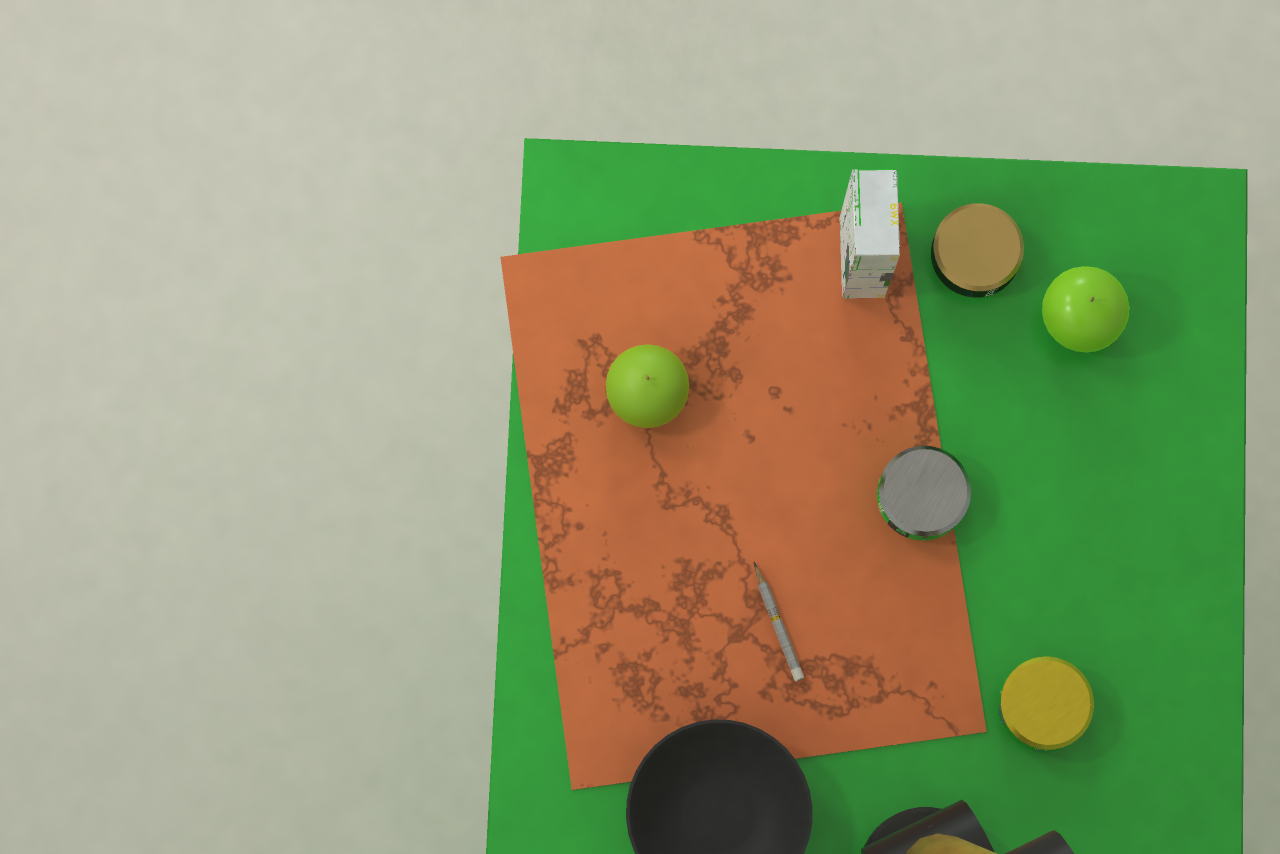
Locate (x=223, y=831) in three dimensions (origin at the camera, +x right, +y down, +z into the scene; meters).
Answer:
(-0.494, 0.480, 3.440)

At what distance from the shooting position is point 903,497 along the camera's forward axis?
8.767 feet

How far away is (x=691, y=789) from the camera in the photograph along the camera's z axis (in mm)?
2655

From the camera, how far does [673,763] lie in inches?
104.20

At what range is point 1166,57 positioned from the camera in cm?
361.1

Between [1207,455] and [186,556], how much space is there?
4.396ft

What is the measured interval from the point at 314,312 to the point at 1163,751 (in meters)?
1.325

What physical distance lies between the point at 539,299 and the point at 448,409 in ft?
2.650

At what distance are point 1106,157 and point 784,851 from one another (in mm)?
1282

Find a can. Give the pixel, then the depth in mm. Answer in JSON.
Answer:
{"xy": [977, 250], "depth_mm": 2716}

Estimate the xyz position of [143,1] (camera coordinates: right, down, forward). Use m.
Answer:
(-0.621, -0.532, 3.626)

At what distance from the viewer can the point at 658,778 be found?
264.3cm

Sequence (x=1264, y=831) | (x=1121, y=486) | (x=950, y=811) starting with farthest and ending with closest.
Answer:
(x=1264, y=831) → (x=1121, y=486) → (x=950, y=811)

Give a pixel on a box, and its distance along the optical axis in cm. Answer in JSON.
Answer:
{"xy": [869, 233], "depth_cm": 257.7}

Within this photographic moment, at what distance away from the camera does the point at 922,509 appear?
2670mm

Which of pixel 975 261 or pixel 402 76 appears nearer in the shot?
pixel 975 261

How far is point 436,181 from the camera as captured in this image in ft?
11.757

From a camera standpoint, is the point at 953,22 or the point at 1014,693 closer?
the point at 1014,693

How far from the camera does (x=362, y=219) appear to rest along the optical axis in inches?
140.74
